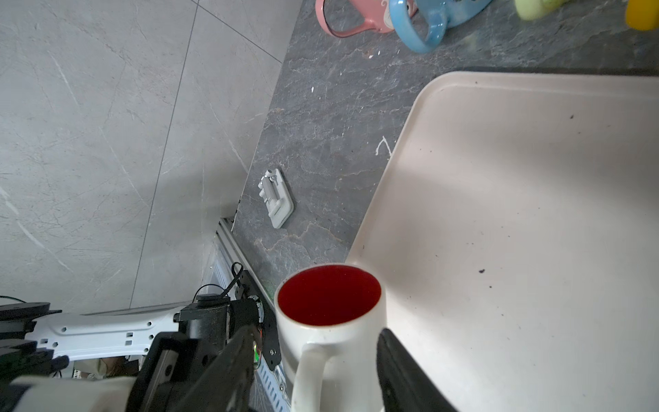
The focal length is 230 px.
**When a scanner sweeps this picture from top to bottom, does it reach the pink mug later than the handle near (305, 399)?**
No

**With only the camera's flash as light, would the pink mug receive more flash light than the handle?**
No

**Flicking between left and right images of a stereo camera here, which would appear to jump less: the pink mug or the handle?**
The pink mug

